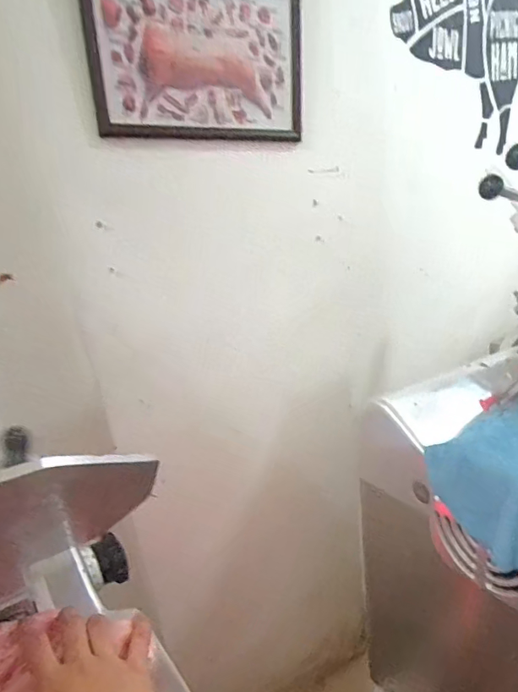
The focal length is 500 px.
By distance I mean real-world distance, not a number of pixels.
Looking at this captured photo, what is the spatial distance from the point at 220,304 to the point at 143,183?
25.3 cm

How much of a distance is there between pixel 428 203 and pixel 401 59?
30.0cm

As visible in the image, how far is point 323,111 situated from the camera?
3.171 ft

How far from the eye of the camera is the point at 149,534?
3.018ft

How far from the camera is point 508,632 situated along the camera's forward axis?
3.259ft

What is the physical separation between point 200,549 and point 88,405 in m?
0.387

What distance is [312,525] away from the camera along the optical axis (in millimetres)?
1144

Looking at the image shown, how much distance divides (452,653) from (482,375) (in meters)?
0.668

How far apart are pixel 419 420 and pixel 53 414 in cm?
55.7

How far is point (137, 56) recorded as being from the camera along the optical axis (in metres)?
0.766

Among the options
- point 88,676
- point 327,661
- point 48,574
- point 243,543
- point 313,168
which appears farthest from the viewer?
point 327,661

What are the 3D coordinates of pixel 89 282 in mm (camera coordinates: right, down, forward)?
(-260, -92, 813)

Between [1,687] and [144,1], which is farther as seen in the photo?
[144,1]

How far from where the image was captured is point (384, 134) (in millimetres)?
1111

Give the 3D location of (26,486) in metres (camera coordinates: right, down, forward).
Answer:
(-0.168, 0.103, 0.362)

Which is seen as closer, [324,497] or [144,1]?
[144,1]

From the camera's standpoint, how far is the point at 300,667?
1.171 m

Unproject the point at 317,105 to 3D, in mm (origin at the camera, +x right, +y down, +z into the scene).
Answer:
(107, -420, 952)

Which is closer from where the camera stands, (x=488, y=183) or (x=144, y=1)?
(x=488, y=183)

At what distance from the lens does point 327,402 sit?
1137 mm

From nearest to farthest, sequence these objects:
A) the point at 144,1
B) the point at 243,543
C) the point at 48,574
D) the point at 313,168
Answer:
the point at 48,574 → the point at 144,1 → the point at 313,168 → the point at 243,543

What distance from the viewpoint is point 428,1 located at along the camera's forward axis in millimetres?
1120

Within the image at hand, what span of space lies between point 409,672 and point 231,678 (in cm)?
40.2
